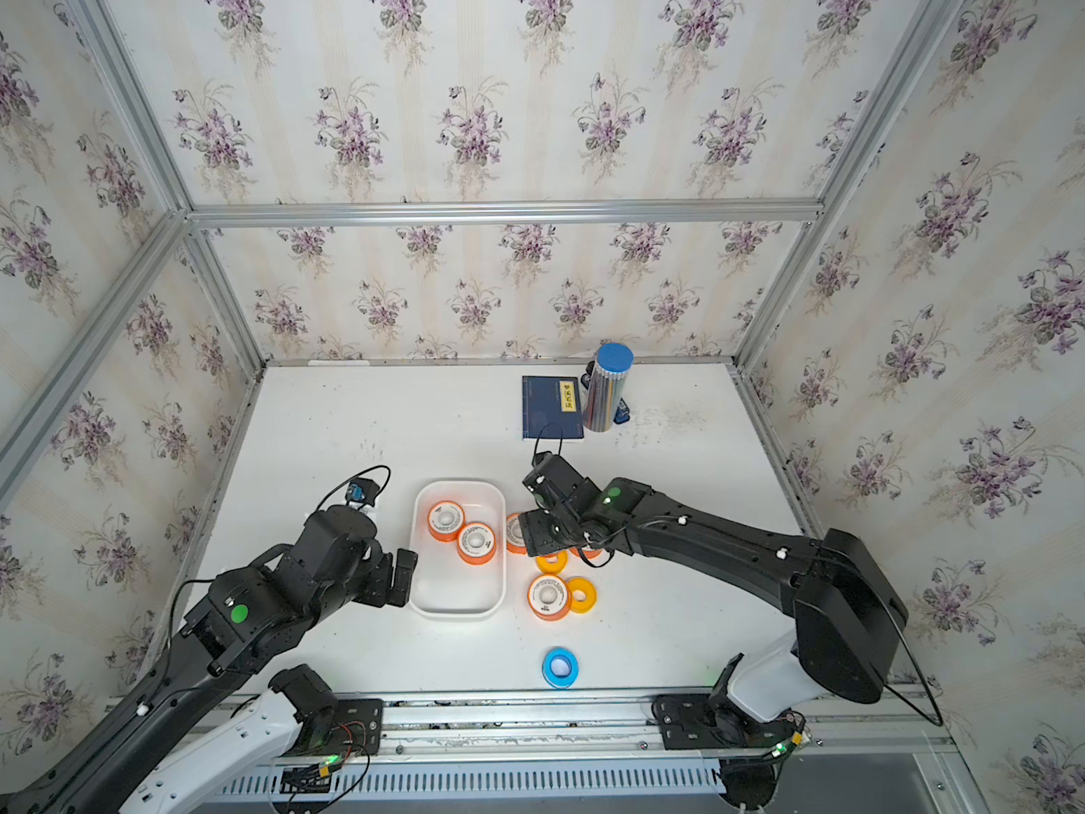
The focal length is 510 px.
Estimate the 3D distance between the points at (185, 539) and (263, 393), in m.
0.352
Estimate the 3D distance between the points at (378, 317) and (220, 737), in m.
0.847
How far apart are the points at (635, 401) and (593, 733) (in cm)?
66.1
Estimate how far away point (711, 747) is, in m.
0.729
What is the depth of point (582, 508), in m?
0.650
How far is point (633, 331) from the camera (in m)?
1.228
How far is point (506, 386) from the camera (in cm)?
118.7
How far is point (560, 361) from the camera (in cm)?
127.9
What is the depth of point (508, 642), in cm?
83.2
